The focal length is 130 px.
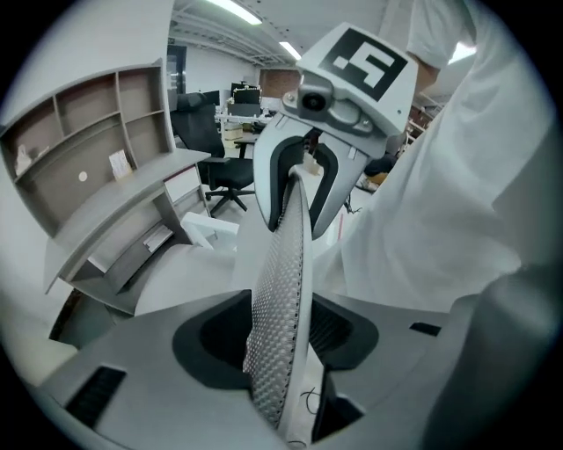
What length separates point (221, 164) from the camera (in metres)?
0.793

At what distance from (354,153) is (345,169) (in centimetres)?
1.7

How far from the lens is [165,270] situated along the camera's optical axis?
1.579 ft

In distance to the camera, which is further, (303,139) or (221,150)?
(221,150)

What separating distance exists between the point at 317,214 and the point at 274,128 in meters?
0.086

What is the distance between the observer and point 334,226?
137.6cm

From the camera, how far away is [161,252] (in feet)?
2.478

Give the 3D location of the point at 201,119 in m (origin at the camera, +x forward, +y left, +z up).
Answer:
(0.898, 0.690, 0.949)

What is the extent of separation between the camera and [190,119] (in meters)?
0.798

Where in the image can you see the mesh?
[282,289]

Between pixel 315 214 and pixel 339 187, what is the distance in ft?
0.101

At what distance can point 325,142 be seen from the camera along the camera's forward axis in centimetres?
9.9

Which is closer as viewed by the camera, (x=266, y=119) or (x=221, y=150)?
(x=221, y=150)

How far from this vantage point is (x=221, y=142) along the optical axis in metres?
1.162

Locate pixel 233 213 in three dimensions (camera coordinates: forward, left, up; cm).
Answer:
(136.1, 48.2, 13.2)

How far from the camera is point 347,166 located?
0.329 ft

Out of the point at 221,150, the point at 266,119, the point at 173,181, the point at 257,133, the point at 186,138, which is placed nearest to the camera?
the point at 173,181

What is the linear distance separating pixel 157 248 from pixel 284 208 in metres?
0.998
